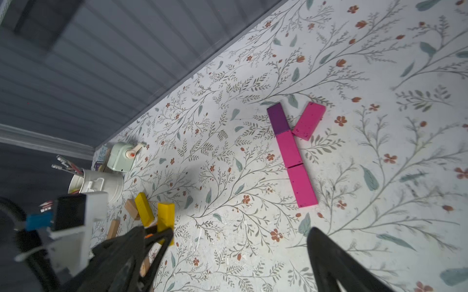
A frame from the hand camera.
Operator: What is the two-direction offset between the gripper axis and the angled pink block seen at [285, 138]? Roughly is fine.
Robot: right 0.11 meters and down 0.04 meters
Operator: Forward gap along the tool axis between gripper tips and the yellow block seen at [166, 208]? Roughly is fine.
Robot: ~0.12 meters
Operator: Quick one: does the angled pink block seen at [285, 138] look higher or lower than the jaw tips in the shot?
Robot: higher
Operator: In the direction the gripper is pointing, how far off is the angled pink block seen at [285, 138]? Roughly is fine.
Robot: ~0.21 meters
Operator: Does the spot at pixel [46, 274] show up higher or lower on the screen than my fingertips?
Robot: lower
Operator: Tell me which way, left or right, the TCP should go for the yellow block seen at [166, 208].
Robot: left
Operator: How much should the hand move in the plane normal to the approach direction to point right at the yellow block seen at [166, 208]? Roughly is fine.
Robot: left 0.09 meters and down 0.10 meters
